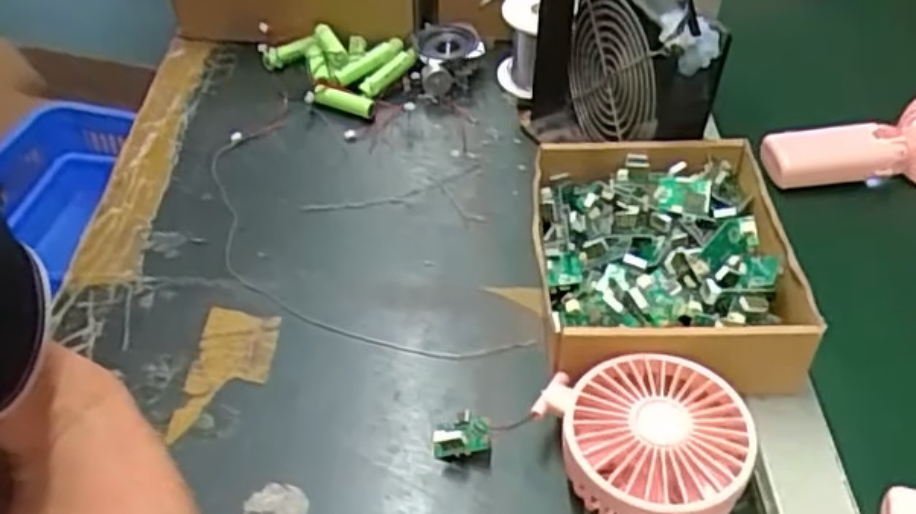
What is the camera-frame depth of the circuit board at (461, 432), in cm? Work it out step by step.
Edges: (432, 436), (491, 436)
Actual size across the view ≈ 3.1 cm
Size in pixels = 491 − 432 = 59 px
Focal length ≈ 860 px
Depth = focal length × actual size ÷ size in pixels = 860 × 3.1 ÷ 59 = 45.2 cm
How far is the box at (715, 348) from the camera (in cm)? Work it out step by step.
Edges: (543, 317), (824, 319)
Actual size across the view ≈ 17.0 cm
Size in pixels = √((824 − 543)² + (319 − 317)²) = 281 px
Depth = focal length × actual size ÷ size in pixels = 860 × 17.0 ÷ 281 = 52.0 cm
